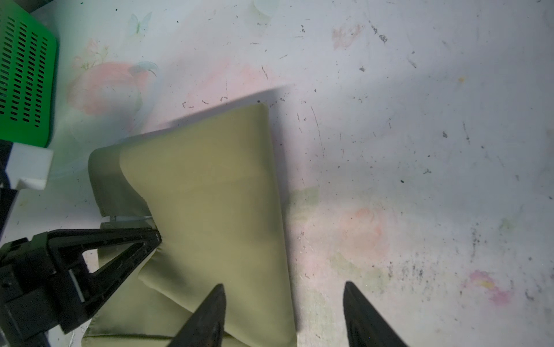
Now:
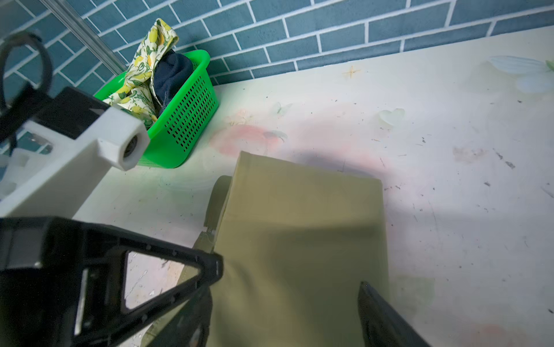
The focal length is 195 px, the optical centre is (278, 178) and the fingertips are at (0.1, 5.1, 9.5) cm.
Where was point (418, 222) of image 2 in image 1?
[303, 133]
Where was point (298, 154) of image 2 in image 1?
[175, 88]
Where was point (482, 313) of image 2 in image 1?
[354, 201]
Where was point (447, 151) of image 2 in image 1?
[326, 37]
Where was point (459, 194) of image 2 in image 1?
[337, 89]
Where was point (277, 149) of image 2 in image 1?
[151, 88]
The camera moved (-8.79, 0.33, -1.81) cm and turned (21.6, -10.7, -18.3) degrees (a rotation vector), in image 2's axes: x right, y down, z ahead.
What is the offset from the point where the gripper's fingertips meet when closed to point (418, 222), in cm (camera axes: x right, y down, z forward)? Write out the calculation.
In image 1: (303, 133)
Lens distortion: small
Without the rotation = (303, 133) rotated by (-21.6, 10.7, 18.3) degrees = (342, 223)
Shift in x = 342 - 418 = -76 px
Pixels from centre = 342 - 278 = 64 px
Depth = (focal length * move right - pixels from centre * move ahead) / shift = (195 * (-8.79) - 64 * (-1.81)) / (-76) = (-1714.05 - (-115.84)) / (-76) = -1598.21 / (-76) = 21.0 cm
Right of the camera ≈ 15.1 cm
Down from the camera ≈ 4.3 cm
Offset = (right, down, depth) - fingertips = (15.1, 4.3, 21.0) - (0.1, 5.1, 9.5) = (15.0, -0.8, 11.5) cm
Between the fingers? no
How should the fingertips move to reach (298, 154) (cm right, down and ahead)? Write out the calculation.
In image 1: (175, 88)
Lens distortion: small
Without the rotation = (175, 88) rotated by (-21.6, 10.7, 18.3) degrees = (242, 152)
Shift in x = 242 - 298 = -56 px
Pixels from centre = 242 - 278 = -36 px
Depth = (focal length * move right - pixels from centre * move ahead) / shift = (195 * (-8.79) - (-36) * (-1.81)) / (-56) = (-1714.05 - 65.16) / (-56) = -1779.21 / (-56) = 31.8 cm
Right of the camera ≈ 3.2 cm
Down from the camera ≈ -3.7 cm
Offset = (right, down, depth) - fingertips = (3.2, -3.7, 31.8) - (0.1, 5.1, 9.5) = (3.1, -8.8, 22.3) cm
Between the fingers? no
